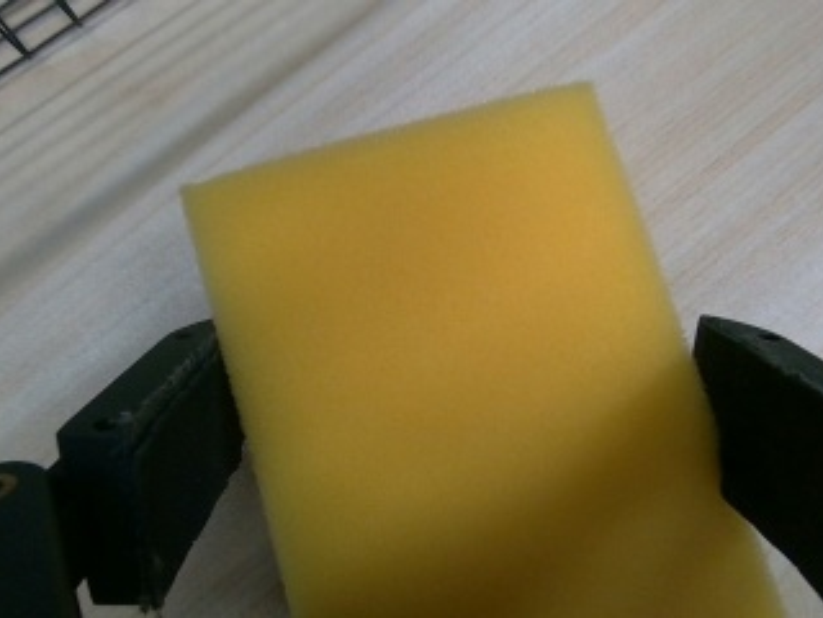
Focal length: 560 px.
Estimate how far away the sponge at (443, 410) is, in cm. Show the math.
Physical size ≈ 6.3 cm
Endpoints: (253, 460), (681, 348)
Apparent size = sqrt((681 - 253)^2 + (460 - 348)^2) = 442 px
Depth = focal length * physical size / apparent size = 560 * 6.3 / 442 = 8.0 cm
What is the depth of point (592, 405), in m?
0.078
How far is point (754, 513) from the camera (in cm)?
7.7
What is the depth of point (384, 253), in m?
0.079
